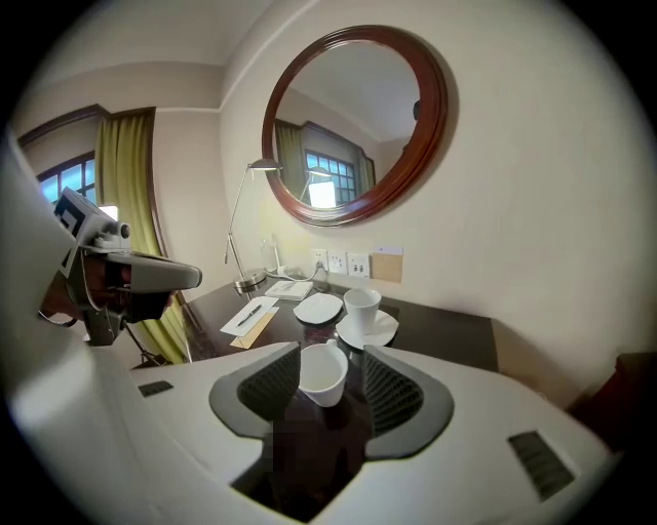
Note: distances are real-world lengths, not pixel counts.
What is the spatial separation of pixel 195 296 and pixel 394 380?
1.520 m

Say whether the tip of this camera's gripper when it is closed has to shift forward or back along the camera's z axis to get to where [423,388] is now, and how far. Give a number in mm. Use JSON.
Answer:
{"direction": "back", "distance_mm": 56}

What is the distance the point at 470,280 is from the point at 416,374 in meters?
0.428

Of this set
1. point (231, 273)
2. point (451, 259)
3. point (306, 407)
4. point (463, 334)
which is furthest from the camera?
point (231, 273)

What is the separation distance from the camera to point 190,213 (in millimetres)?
938

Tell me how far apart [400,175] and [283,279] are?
0.658m

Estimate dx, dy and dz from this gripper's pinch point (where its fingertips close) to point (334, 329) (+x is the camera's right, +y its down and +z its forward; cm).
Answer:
(1.7, 11.7, 28.8)

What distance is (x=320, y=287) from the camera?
64.0 cm

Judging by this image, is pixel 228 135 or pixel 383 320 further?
pixel 228 135

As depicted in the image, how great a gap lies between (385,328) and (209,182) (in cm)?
157.1

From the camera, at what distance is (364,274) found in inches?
21.21

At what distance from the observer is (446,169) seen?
0.943 feet

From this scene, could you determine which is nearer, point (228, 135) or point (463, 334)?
point (463, 334)

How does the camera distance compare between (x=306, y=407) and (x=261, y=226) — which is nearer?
(x=306, y=407)

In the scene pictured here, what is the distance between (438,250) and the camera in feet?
1.202

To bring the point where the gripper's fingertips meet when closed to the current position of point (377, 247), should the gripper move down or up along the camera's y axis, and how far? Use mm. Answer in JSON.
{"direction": "up", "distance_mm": 113}

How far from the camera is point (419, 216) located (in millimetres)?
373

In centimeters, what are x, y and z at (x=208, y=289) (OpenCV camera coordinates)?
(-104.7, 20.3, 112.4)

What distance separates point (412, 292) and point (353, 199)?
348 mm

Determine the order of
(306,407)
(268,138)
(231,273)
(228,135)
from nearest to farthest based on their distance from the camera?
(306,407) → (268,138) → (228,135) → (231,273)

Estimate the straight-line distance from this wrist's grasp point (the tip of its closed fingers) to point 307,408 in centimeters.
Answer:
22.3

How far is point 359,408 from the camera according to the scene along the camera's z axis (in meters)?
0.200

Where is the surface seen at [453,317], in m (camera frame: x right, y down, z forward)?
(0.340, 0.142, 0.351)

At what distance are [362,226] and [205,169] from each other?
4.592 feet

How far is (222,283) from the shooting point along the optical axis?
1215 mm

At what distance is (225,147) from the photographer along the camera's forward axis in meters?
0.935

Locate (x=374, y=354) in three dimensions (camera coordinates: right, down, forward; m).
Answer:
(0.028, 0.056, 0.089)
